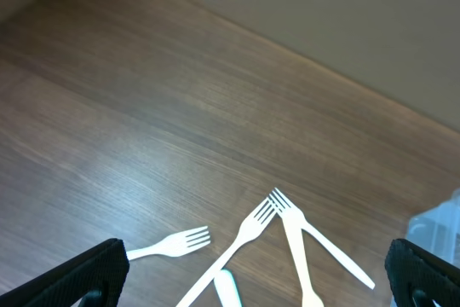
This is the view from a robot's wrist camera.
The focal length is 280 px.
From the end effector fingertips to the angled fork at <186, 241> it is 27.3 cm.
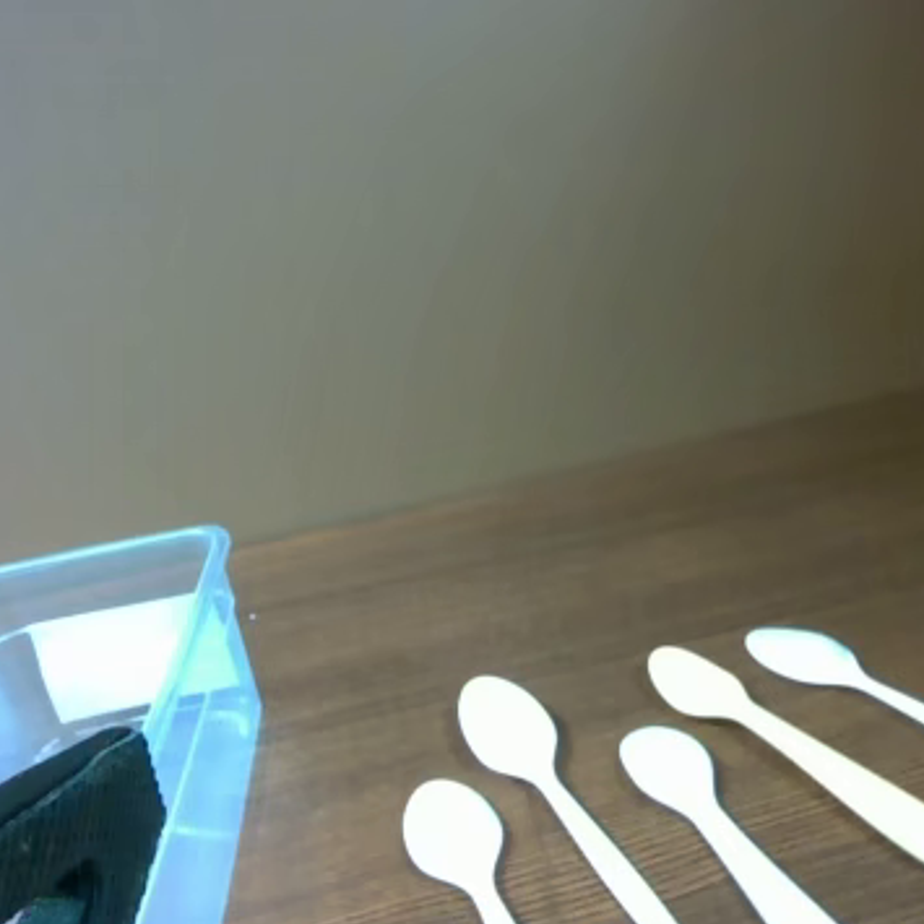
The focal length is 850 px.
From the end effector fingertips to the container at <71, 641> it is 39.6 cm.
